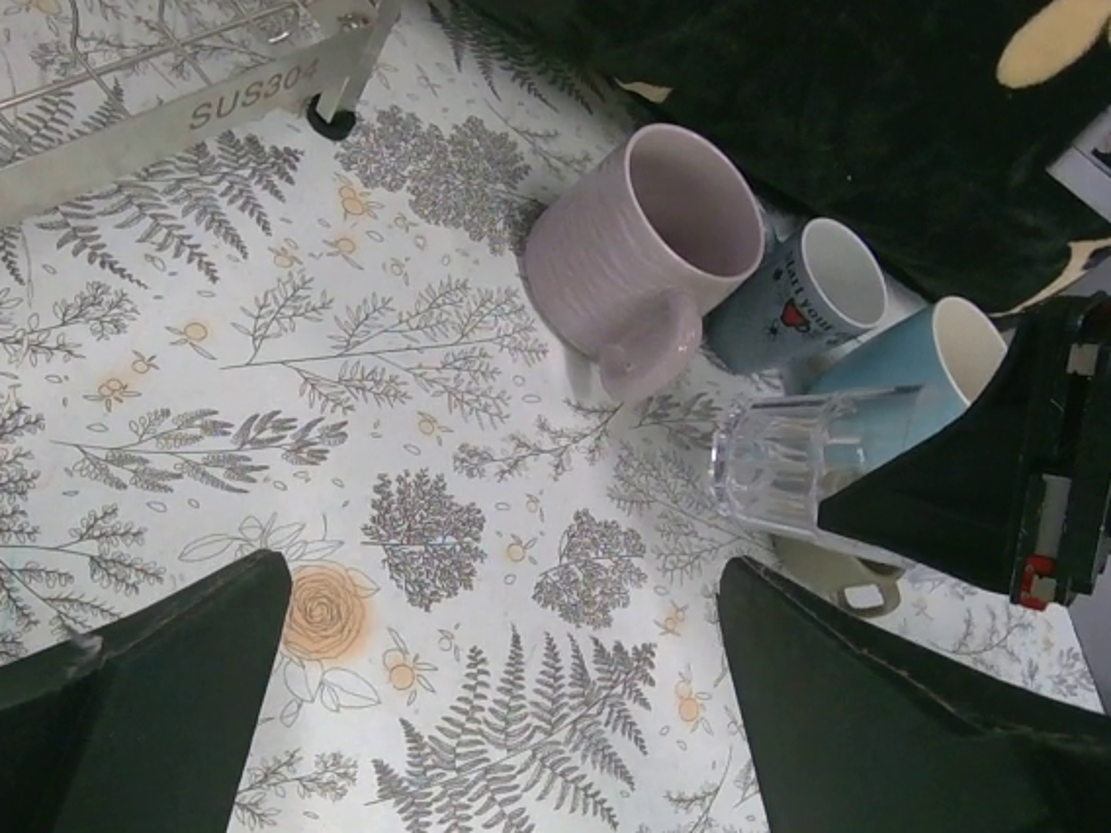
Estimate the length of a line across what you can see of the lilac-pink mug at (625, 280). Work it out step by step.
Physical size ~ 12.5 cm
Edge pixels: (562, 335), (742, 179)
Size in pixels = sqrt((742 - 562)**2 + (335 - 179)**2) = 238 px
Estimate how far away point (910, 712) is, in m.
0.077
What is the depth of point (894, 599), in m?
0.424
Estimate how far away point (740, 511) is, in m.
0.378
